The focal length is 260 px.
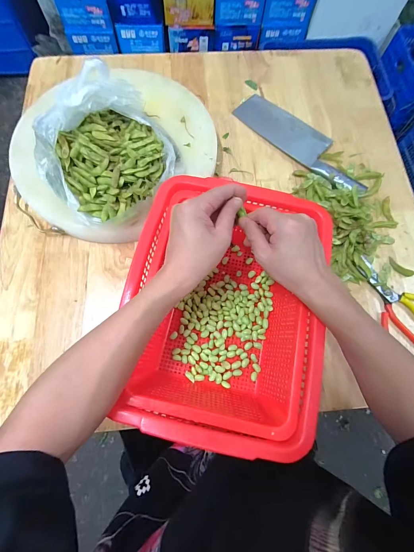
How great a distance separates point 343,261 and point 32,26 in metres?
2.04

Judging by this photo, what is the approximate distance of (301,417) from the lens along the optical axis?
12.06 inches

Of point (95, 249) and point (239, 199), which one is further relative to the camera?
point (95, 249)

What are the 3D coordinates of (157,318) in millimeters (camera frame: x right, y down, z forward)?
(-55, 47, 289)

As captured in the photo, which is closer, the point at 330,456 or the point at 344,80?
the point at 344,80

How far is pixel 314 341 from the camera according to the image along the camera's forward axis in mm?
327

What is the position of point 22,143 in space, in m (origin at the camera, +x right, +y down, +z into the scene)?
(-0.332, -0.239, 0.466)

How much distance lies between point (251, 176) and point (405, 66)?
1.54m

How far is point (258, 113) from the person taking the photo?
55.8 centimetres

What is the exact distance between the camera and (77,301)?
431 mm

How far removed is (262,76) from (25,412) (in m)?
0.75

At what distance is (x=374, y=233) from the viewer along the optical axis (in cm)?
47.9

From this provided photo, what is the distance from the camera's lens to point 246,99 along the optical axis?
1.877 feet

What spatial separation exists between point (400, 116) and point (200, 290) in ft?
4.91

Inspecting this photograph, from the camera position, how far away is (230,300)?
0.42m

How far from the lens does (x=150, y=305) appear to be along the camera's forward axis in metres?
0.28

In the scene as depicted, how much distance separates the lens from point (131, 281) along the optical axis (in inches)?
13.71

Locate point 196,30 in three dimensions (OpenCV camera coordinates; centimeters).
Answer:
(-5.2, -121.6, 128.6)

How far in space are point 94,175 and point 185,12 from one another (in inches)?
53.10

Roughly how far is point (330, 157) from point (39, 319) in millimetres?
620

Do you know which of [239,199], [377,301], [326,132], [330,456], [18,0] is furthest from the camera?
[18,0]

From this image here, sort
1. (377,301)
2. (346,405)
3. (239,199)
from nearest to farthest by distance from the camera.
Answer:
1. (239,199)
2. (346,405)
3. (377,301)
